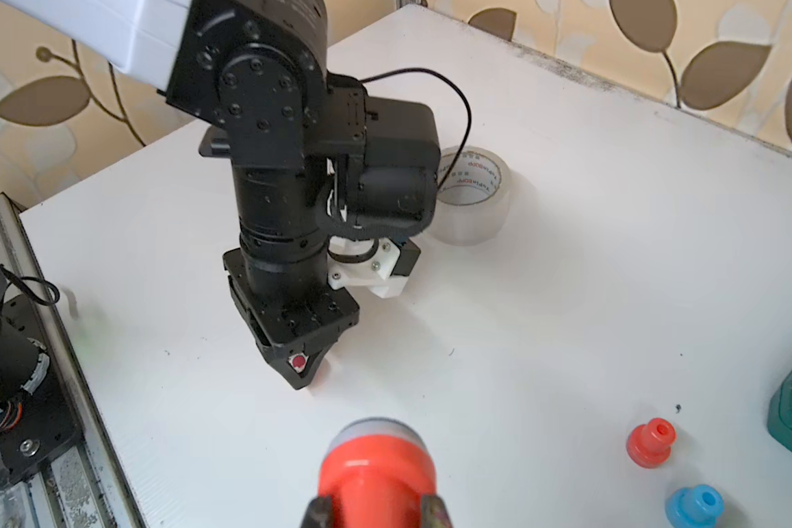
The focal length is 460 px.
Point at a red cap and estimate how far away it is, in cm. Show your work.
Pixel: (649, 442)
Edges: (634, 461), (670, 424)
Span in the image = √((670 − 634)² + (461 − 424)²) = 52 px
Actual span ≈ 3.6 cm
Depth = focal length × actual span ÷ span in the image = 460 × 3.6 ÷ 52 = 31.8 cm
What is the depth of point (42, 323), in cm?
48.7
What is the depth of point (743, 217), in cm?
46.4
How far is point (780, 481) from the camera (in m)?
0.32
